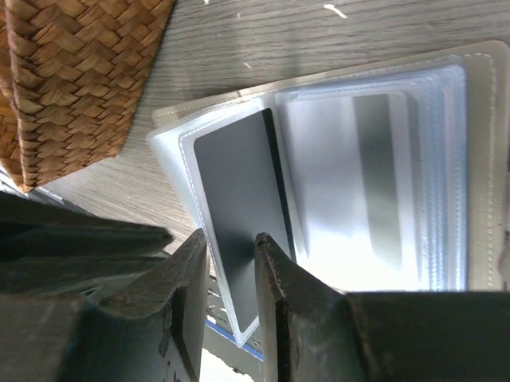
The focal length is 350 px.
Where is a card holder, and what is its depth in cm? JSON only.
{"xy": [344, 159], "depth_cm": 13.5}
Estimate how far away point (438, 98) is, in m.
0.113
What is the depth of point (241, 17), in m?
0.153
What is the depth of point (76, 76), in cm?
16.8
